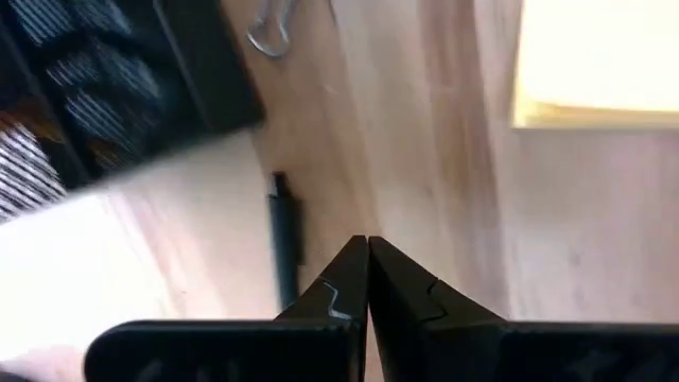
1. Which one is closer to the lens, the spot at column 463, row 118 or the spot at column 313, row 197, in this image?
spot at column 463, row 118
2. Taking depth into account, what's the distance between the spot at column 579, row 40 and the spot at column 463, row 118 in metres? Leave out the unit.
0.041
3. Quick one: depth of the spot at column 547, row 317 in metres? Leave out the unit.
0.136
